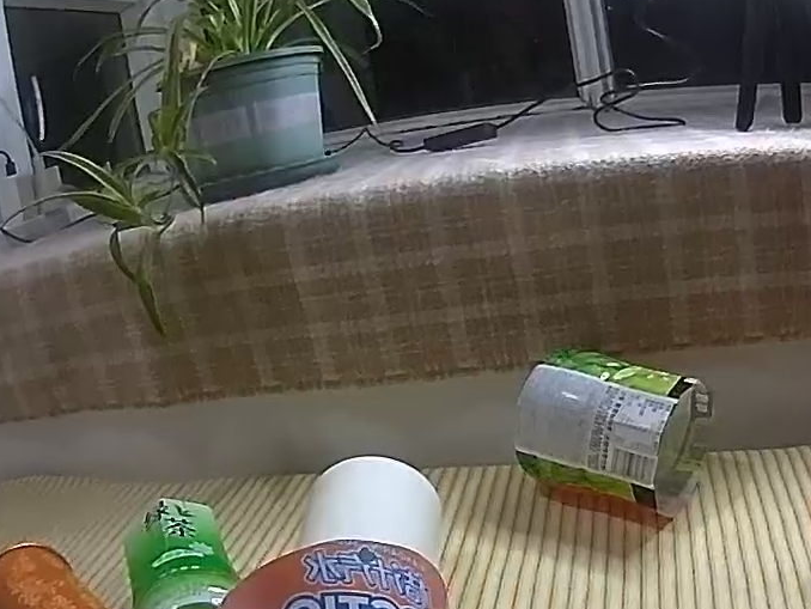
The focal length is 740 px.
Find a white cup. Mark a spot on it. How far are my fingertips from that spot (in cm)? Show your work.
Where the fingertips would meet: pixel (458, 608), depth: about 12.9 cm
White cup: pixel (371, 494), depth: about 35.3 cm
Ahead = object depth - fingertip depth = 35.3 - 12.9 = 22.4 cm
Right of the fingertips: about -4.0 cm
Down from the fingertips: about 0.7 cm
Total distance = sqrt(ahead^2 + right^2 + down^2) = sqrt(22.4^2 + (-4.0)^2 + 0.7^2) = 22.8 cm
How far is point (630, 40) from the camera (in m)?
1.066
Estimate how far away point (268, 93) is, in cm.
55.9
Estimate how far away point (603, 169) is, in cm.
43.0
